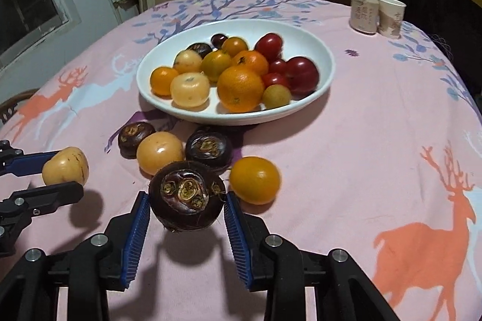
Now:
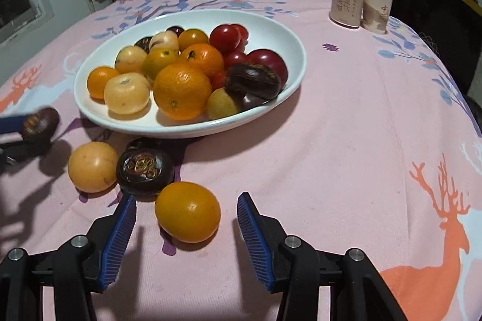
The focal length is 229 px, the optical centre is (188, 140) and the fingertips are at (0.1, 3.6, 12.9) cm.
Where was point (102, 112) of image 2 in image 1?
[166, 105]
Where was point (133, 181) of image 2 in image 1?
[199, 157]
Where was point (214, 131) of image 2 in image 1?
[267, 120]
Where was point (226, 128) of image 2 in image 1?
[278, 116]
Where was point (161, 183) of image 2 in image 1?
[222, 161]
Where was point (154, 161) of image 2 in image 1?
[218, 143]
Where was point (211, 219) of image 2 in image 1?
[275, 184]
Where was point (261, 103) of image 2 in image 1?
[303, 98]
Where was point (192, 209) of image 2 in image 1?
[261, 175]
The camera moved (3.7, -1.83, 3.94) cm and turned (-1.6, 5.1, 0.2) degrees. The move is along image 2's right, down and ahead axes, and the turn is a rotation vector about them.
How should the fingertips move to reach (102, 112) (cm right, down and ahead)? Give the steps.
Match in image 1: (166, 105)
Lens distortion: too large to triangulate
Depth ~ 21.2 cm
Right of the camera ~ -8.4 cm
Down from the camera ~ -2.7 cm
From the fingertips = (right, down, depth) - fingertips = (-8.4, -2.7, 21.2) - (0.1, 3.6, 12.9) = (-8.5, -6.3, 8.3) cm
Is that point where the fingertips would close? no
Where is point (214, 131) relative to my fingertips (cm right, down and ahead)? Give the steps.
Match in image 1: (267, 120)
Lens distortion: too large to triangulate
Depth ~ 16.3 cm
Right of the camera = (x - centre x) * depth / focal length = (214 - 188) * 16.3 / 229 = 1.9 cm
Down from the camera = (y - centre y) * depth / focal length = (131 - 140) * 16.3 / 229 = -0.6 cm
From the fingertips = (right, down, depth) - fingertips = (1.9, -0.6, 16.3) - (0.1, 3.6, 12.9) = (1.8, -4.2, 3.4) cm
Is that point where the fingertips would close? no
